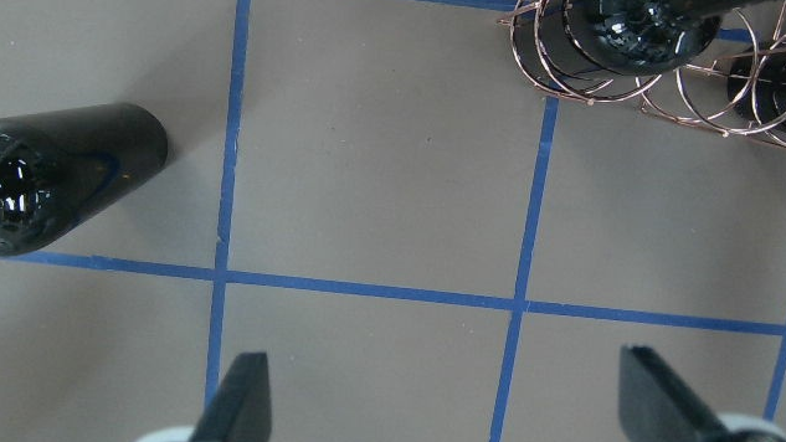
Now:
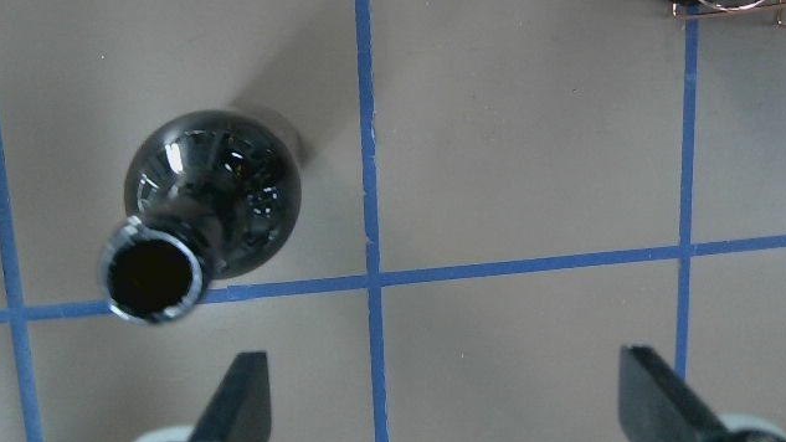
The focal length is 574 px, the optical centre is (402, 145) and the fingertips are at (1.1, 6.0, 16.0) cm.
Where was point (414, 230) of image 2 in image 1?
[262, 238]
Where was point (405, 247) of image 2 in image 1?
[252, 251]
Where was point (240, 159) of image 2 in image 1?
[21, 163]
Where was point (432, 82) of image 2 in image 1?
[296, 110]
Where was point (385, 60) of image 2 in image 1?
[256, 83]
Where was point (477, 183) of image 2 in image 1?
[326, 206]
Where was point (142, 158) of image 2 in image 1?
out of view
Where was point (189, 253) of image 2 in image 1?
out of view
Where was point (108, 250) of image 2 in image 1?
out of view
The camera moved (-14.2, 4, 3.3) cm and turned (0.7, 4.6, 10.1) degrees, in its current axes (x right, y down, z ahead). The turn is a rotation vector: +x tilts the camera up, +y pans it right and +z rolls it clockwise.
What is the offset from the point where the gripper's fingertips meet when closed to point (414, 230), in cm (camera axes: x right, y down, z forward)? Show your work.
In image 1: (262, 238)
Lens distortion: small
Without the rotation = (262, 238) rotated by (-0.7, -4.6, -10.1) degrees = (232, 275)
Disparity in x = 232 - 414 = -182 px
Pixels from centre = 232 - 402 = -170 px
Depth = (focal length × move right - pixels from centre × move ahead) / disparity = (574 × (-14.2) - (-170) × 3.3) / (-182) = (-8150.8 - (-561)) / (-182) = -7589.8 / (-182) = 41.7 cm
Right of the camera = (x - centre x) × depth / focal length = (414 - 402) × 41.7 / 574 = 0.9 cm
Down from the camera = (y - centre y) × depth / focal length = (230 - 145) × 41.7 / 574 = 6.2 cm
Offset = (right, down, depth) - fingertips = (0.9, 6.2, 41.7) - (1.1, 6.0, 16.0) = (-0.2, 0.2, 25.7) cm
Between the fingers? no
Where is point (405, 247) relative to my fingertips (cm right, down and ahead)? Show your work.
In image 1: (252, 251)
Lens distortion: small
Without the rotation = (252, 251) rotated by (-0.7, -4.6, -10.1) degrees = (224, 290)
Disparity in x = 224 - 405 = -181 px
Pixels from centre = 224 - 402 = -178 px
Depth = (focal length × move right - pixels from centre × move ahead) / disparity = (574 × (-14.2) - (-178) × 3.3) / (-181) = (-8150.8 - (-587.4)) / (-181) = -7563.4 / (-181) = 41.8 cm
Right of the camera = (x - centre x) × depth / focal length = (405 - 402) × 41.8 / 574 = 0.2 cm
Down from the camera = (y - centre y) × depth / focal length = (247 - 145) × 41.8 / 574 = 7.4 cm
Offset = (right, down, depth) - fingertips = (0.2, 7.4, 41.8) - (1.1, 6.0, 16.0) = (-0.9, 1.4, 25.8) cm
Between the fingers? no
